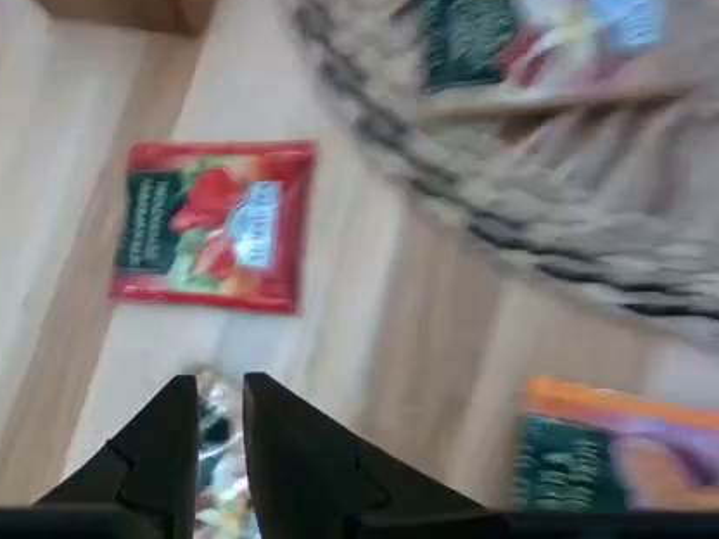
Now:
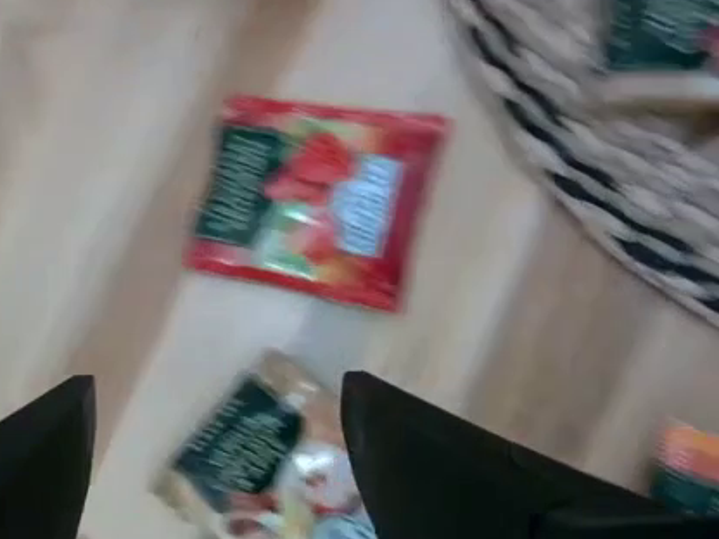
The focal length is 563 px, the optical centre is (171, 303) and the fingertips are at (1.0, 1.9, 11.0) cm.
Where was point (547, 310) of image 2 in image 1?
[418, 294]
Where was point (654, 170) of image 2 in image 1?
[485, 164]
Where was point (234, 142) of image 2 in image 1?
[143, 184]
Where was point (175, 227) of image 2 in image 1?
[101, 263]
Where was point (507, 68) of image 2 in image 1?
[358, 93]
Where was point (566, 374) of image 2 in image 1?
[440, 347]
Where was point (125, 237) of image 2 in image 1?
[59, 277]
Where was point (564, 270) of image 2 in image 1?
[426, 257]
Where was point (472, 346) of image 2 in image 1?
[361, 334]
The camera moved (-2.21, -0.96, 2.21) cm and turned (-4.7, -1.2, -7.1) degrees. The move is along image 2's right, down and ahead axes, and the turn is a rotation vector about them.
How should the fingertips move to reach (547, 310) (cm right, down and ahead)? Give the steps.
Same point in image 1: (418, 294)
Lens distortion: small
Without the rotation = (418, 294) rotated by (4.7, 1.2, 7.1) degrees = (435, 279)
Parallax in x = 435 - 547 = -112 px
Pixels from centre = 435 - 171 = 264 px
Depth = (focal length * move right - pixels from centre * move ahead) / parallax = (563 * (-2.21) - 264 * 2.21) / (-112) = (-1244.23 - 583.44) / (-112) = -1827.67 / (-112) = 16.3 cm
Right of the camera ≈ 11.1 cm
Down from the camera ≈ 0.2 cm
From the fingertips = (right, down, depth) - fingertips = (11.1, 0.2, 16.3) - (1.0, 1.9, 11.0) = (10.1, -1.7, 5.3) cm
Is that point where the fingertips would close? no
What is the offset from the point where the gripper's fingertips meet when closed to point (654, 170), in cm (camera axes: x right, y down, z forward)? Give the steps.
Same point in image 1: (485, 164)
Lens distortion: small
Without the rotation = (485, 164) rotated by (4.7, 1.2, 7.1) degrees = (526, 154)
Parallax in x = 526 - 654 = -128 px
Pixels from centre = 526 - 171 = 355 px
Depth = (focal length * move right - pixels from centre * move ahead) / parallax = (563 * (-2.21) - 355 * 2.21) / (-128) = (-1244.23 - 784.55) / (-128) = -2028.78 / (-128) = 15.8 cm
Right of the camera ≈ 13.8 cm
Down from the camera ≈ -3.8 cm
From the fingertips = (right, down, depth) - fingertips = (13.8, -3.8, 15.8) - (1.0, 1.9, 11.0) = (12.8, -5.7, 4.8) cm
Is that point where the fingertips would close? no
